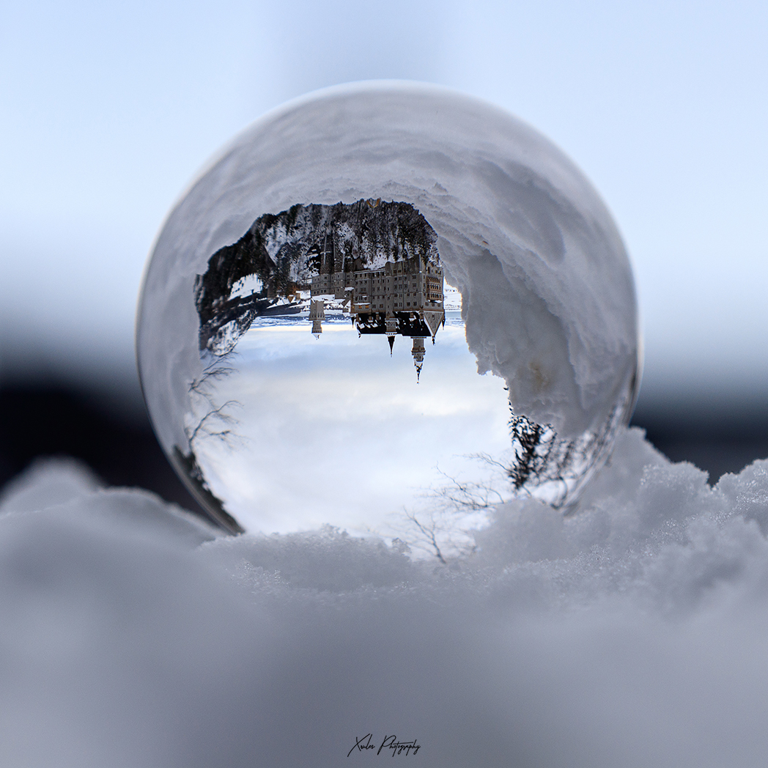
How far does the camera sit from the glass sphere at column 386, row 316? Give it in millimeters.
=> 160
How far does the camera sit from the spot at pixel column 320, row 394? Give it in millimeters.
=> 159
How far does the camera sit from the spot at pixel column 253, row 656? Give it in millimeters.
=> 143
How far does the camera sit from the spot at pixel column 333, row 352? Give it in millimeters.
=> 160
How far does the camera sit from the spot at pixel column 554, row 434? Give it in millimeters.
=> 166
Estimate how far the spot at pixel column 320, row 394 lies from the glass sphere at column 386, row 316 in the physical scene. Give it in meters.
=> 0.016
